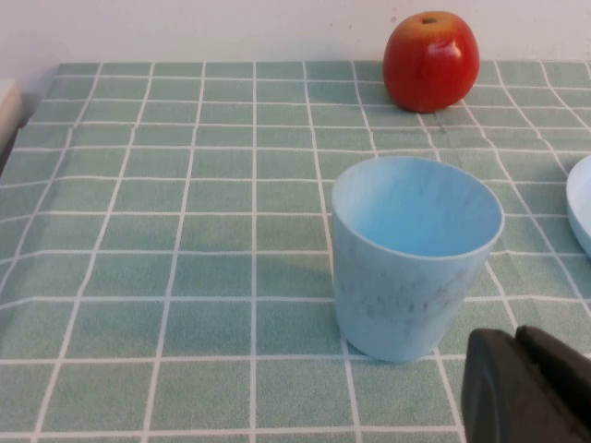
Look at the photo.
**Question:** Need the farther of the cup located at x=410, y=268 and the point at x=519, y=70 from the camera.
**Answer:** The point at x=519, y=70 is the farther one.

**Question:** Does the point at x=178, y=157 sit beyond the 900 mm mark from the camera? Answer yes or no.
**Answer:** no

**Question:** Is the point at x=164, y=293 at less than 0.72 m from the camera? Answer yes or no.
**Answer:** yes

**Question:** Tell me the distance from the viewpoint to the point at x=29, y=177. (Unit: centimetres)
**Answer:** Estimated at 41.6 cm.

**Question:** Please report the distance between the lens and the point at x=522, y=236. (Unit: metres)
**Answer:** Somewhere near 0.380 m.

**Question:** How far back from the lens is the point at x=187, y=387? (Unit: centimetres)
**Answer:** Looks like 27.7 cm.

